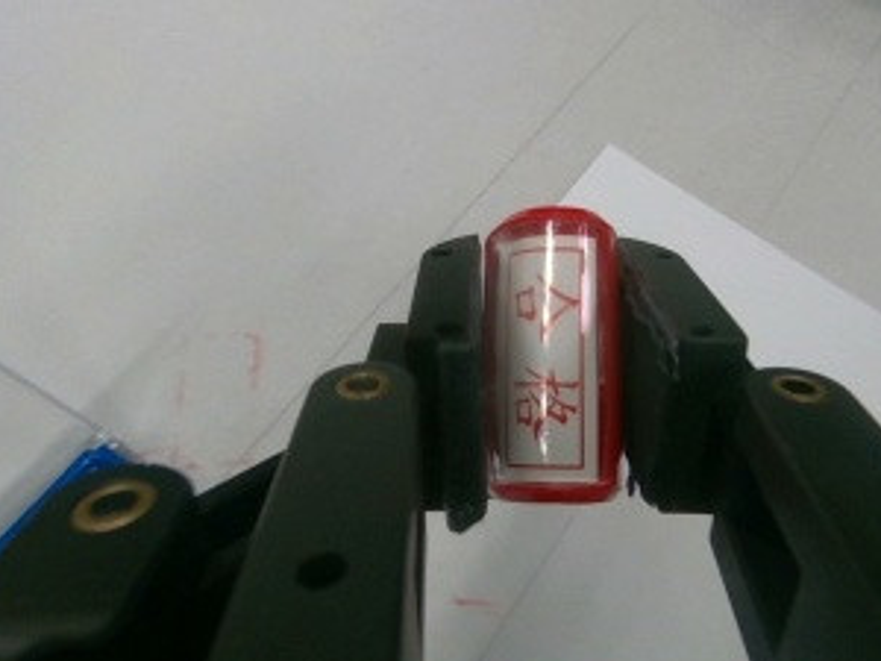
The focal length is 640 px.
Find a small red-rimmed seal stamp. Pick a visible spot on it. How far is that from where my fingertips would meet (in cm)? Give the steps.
Where the fingertips would meet: at (530, 325), depth ≈ 10.8 cm
Small red-rimmed seal stamp: at (553, 359), depth ≈ 10.0 cm
Forward = object depth - fingertip depth = 10.0 - 10.8 = -0.8 cm
Right of the fingertips ≈ 0.3 cm
Down from the fingertips ≈ 0.6 cm
Straight-line distance = √(forward² + right² + down²) = √((-0.8)² + 0.3² + 0.6²) = 1.0 cm
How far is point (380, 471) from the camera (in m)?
0.066
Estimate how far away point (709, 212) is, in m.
0.245
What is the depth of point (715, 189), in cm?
25.0
